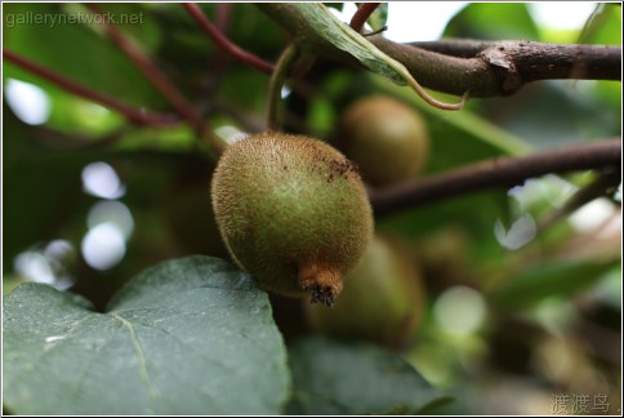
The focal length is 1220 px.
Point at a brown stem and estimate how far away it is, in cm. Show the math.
Location: (469, 59)
Edge pixels: (258, 5), (619, 75)
Span in pixels = √((619 - 258)² + (75 - 5)²) = 368 px
Physical span ≈ 9.9 cm
Distance from the camera = focal length · physical span / span in pixels = 1220 · 9.9 / 368 = 32.8 cm
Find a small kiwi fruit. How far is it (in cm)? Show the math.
Location: (292, 213)
Edge pixels: (239, 142), (341, 289)
Span in pixels = √((341 - 239)² + (289 - 142)²) = 179 px
Physical span ≈ 4.7 cm
Distance from the camera = focal length · physical span / span in pixels = 1220 · 4.7 / 179 = 32.0 cm
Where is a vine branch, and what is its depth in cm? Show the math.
Location: (495, 176)
Edge pixels: (371, 201), (619, 147)
Span in pixels = √((619 - 371)² + (201 - 147)²) = 254 px
Physical span ≈ 8.3 cm
Distance from the camera = focal length · physical span / span in pixels = 1220 · 8.3 / 254 = 39.9 cm
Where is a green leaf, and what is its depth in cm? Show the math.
Location: (547, 283)
Edge pixels: (490, 299), (613, 263)
Span in pixels = √((613 - 490)² + (299 - 263)²) = 128 px
Physical span ≈ 5.4 cm
Distance from the camera = focal length · physical span / span in pixels = 1220 · 5.4 / 128 = 51.5 cm
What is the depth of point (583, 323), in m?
0.592
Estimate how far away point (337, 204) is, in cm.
32.2
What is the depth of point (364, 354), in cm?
41.2
